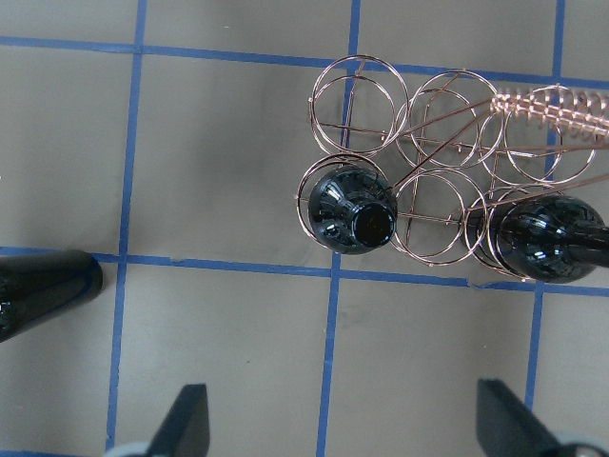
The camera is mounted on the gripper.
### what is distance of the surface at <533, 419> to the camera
Roughly 0.117 m

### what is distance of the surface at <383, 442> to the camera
Roughly 0.517 m

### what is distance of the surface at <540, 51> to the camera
Roughly 0.504 m

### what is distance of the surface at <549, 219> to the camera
Roughly 0.346 m

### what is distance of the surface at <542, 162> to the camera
Roughly 0.508 m

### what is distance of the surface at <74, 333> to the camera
Roughly 0.511 m

